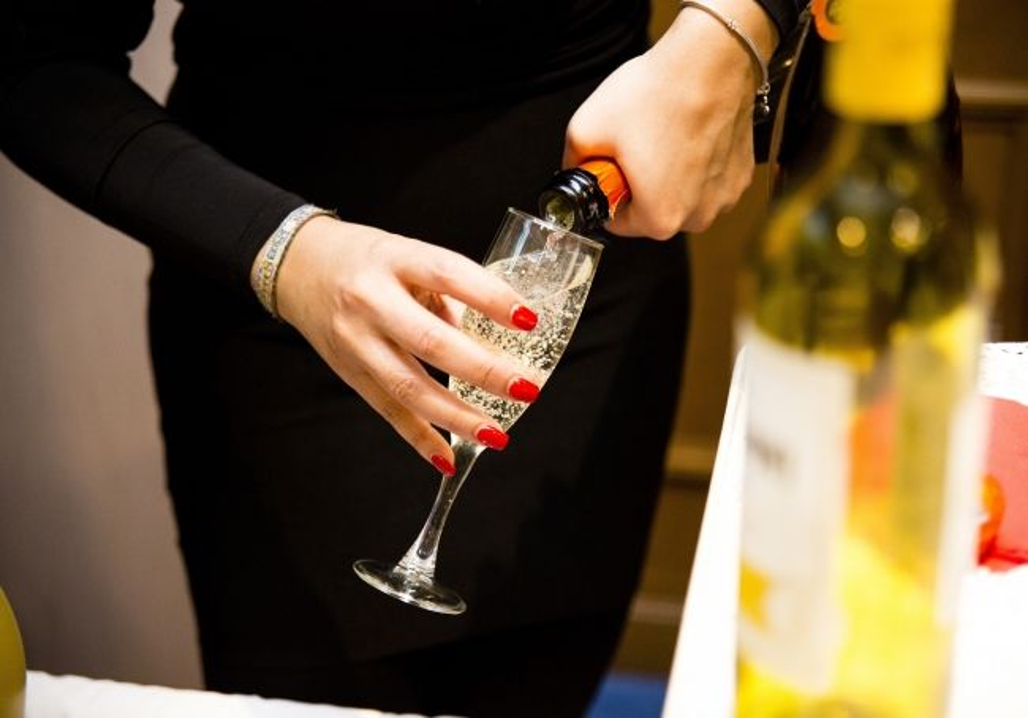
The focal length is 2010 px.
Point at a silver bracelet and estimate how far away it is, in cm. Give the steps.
Position in the image: (277, 253)
Opposite edges: (258, 298), (306, 204)
Size in pixels = √((306 - 258)² + (298 - 204)²) = 106 px
True size ≈ 5.4 cm
Depth = focal length · true size / size in pixels = 2010 · 5.4 / 106 = 102.4 cm
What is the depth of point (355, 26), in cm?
118.2
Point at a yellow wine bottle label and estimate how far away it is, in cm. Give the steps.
Position in the image: (793, 513)
Opposite edges: (789, 683), (796, 351)
Size in pixels = √((796 - 789)² + (683 - 351)²) = 332 px
True size ≈ 11.1 cm
Depth = focal length · true size / size in pixels = 2010 · 11.1 / 332 = 67.2 cm
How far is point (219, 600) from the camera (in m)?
1.329
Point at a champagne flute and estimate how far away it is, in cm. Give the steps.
Position in the image: (540, 351)
Opposite edges: (407, 601), (562, 228)
Size in pixels = √((562 - 407)² + (601 - 228)²) = 404 px
True size ≈ 19.7 cm
Depth = focal length · true size / size in pixels = 2010 · 19.7 / 404 = 98.0 cm
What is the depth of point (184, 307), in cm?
128.0
